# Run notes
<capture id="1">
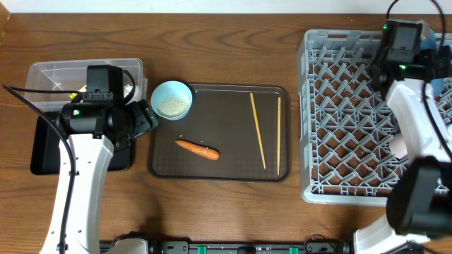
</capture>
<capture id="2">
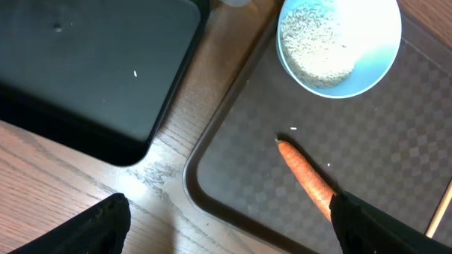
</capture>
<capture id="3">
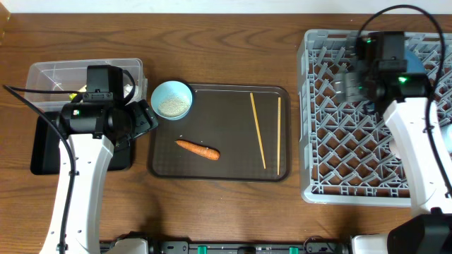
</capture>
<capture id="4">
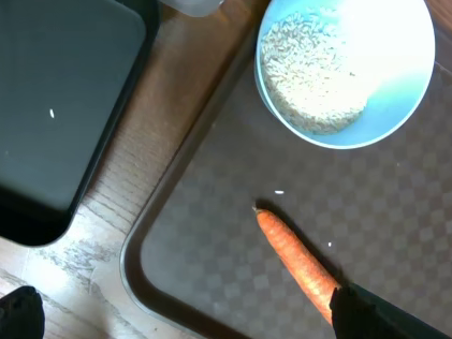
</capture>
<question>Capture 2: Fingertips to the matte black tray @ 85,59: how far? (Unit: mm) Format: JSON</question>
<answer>{"result_mm": 235}</answer>
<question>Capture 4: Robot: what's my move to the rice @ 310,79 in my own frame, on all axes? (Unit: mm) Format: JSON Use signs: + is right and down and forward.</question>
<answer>{"right_mm": 91, "down_mm": -28, "forward_mm": 189}</answer>
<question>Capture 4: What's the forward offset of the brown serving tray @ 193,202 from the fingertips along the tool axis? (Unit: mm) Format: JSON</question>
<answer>{"result_mm": 168}</answer>
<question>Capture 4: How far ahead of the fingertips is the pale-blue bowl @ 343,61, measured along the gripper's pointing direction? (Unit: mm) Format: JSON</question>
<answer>{"result_mm": 200}</answer>
